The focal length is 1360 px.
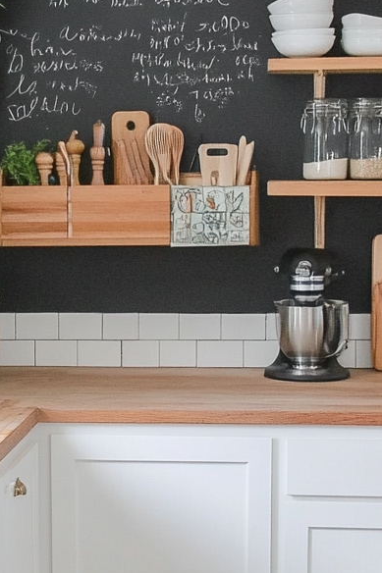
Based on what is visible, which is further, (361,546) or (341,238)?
(341,238)

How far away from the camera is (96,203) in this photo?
3779 mm

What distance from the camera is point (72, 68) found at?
3950 mm

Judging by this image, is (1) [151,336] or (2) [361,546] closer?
(2) [361,546]

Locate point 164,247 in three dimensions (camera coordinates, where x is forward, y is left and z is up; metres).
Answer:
(3.98, 0.08, 0.11)

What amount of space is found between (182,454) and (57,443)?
0.30 m

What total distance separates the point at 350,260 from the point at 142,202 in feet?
2.13

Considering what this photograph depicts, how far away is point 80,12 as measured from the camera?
3.94m

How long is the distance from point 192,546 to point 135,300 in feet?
3.06

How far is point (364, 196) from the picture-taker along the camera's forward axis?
12.8 feet

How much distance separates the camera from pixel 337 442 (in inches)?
129

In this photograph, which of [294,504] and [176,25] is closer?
[294,504]

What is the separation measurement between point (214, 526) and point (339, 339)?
679 millimetres

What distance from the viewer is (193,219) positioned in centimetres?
377

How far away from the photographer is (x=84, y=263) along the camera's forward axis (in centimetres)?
402

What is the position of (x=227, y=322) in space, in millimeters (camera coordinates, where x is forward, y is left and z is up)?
(3997, -106, -105)

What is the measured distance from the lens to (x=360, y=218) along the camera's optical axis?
156 inches

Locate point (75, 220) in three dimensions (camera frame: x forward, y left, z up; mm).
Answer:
(3784, 323, 185)

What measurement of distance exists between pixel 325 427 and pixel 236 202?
30.7 inches

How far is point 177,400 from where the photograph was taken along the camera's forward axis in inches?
133

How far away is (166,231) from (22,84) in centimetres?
64
